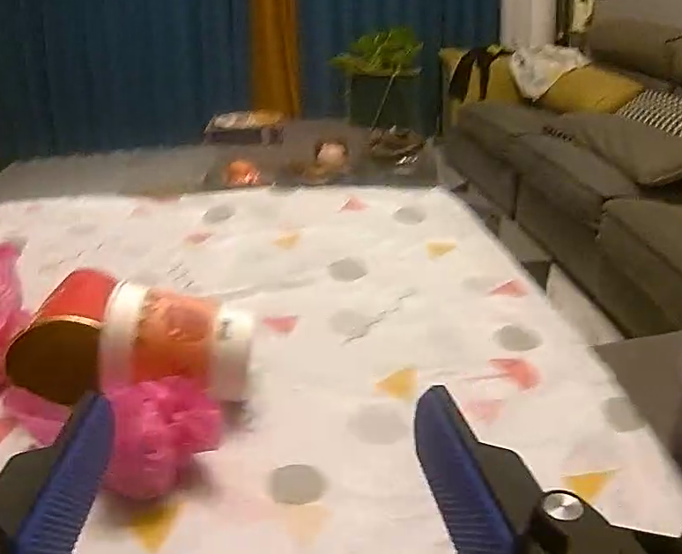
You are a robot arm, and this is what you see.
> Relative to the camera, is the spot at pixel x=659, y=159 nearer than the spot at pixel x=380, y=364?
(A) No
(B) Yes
A
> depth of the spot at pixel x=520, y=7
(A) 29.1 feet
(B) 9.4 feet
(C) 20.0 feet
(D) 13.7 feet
B
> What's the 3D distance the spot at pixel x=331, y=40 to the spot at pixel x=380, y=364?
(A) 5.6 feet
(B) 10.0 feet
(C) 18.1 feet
B
